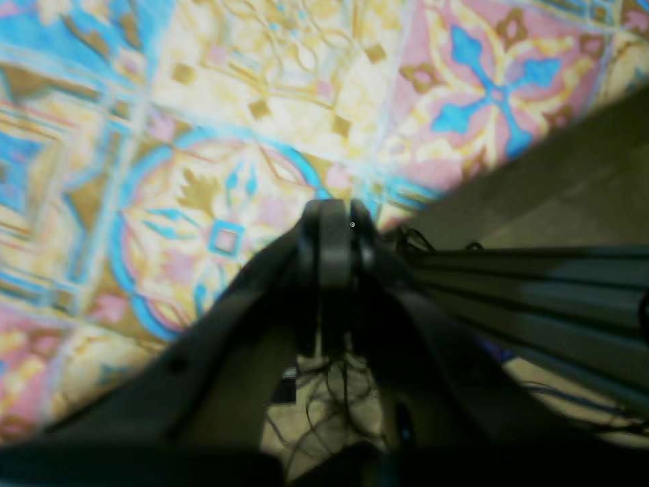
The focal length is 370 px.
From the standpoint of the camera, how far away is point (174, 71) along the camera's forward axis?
14.8cm

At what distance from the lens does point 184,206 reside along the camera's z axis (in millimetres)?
146

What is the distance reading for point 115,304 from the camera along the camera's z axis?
0.143 meters

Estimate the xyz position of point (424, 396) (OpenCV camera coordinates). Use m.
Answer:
(0.019, 0.029, 0.068)

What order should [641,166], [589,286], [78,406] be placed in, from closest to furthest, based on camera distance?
[78,406], [589,286], [641,166]

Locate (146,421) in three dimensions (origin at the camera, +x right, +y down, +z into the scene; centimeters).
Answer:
(-2.5, 2.5, 5.2)

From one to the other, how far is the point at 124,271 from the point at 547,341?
214 millimetres

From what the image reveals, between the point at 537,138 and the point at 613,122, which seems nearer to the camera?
the point at 537,138

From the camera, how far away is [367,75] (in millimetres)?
151

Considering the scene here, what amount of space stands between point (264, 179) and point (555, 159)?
103.5 cm

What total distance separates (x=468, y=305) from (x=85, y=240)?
0.795 ft

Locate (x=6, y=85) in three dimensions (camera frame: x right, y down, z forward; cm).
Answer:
(-12.4, -6.1, 14.5)

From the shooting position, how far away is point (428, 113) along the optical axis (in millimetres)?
152

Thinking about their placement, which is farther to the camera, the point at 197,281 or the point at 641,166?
the point at 641,166

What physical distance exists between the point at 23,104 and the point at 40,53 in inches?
0.83

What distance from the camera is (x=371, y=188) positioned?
0.487 ft

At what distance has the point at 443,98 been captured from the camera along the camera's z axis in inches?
5.99

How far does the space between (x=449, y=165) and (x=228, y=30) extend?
105 mm

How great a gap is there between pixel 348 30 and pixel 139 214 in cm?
11.3

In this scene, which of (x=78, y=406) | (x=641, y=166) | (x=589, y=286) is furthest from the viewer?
(x=641, y=166)

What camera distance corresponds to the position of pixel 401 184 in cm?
14.9

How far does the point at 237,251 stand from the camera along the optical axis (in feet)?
0.477
